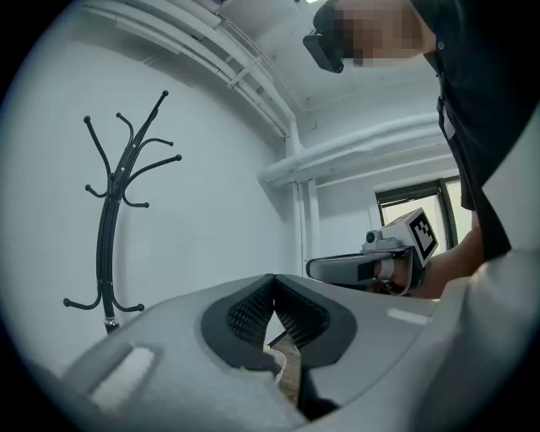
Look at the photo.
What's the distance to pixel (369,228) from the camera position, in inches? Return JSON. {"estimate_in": 41.5}
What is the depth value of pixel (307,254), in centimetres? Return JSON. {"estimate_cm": 112.2}
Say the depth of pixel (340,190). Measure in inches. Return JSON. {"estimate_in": 50.3}
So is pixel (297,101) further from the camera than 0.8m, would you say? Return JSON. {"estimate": true}
